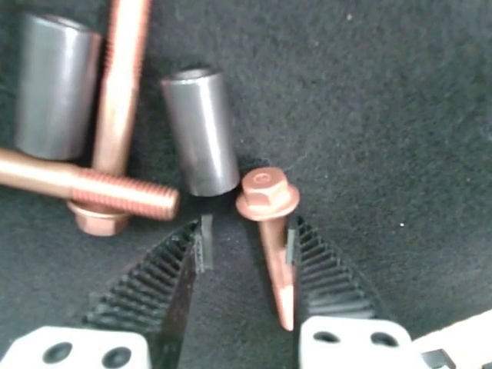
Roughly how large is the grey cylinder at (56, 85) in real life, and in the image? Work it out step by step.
Real span ~ 3.6 cm
Opposite edges: (49, 159), (63, 18)
Apparent span = sqrt((63 - 49)**2 + (159 - 18)**2) = 142 px
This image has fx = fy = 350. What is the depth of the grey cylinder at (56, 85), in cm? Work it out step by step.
Depth = focal length * real span / apparent span = 350 * 3.6 / 142 = 8.9 cm
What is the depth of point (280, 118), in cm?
10.9
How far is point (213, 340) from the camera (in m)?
0.15
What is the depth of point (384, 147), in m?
0.11
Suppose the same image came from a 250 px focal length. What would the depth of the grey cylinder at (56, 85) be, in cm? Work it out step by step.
Depth = focal length * real span / apparent span = 250 * 3.6 / 142 = 6.3 cm
